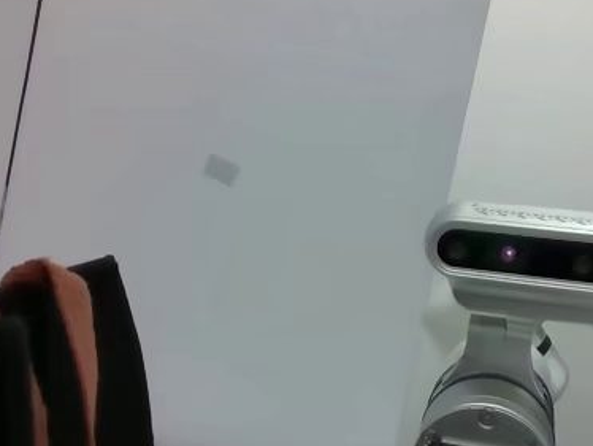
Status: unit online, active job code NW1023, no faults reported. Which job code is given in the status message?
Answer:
The job code is NW1023.
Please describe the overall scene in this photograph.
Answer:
The photograph shows a plain, pale grey-white surface filling most of the background, with a small grey rectangular mark on it. A silver camera device on a mount stands at the right, with a small pinkish light visible in its dark front panel. At the lower left, a dark object with an orange-brown part extends into view.
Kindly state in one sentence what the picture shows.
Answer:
The picture shows a silver camera device on a mount at the right and a black and orange-brown object at the lower left, against a pale background.
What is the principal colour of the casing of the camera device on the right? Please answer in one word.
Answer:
Silver
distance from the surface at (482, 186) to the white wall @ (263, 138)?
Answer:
About 85.6 cm
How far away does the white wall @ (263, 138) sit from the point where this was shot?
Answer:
About 85.7 cm
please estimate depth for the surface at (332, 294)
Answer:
About 85.0 cm
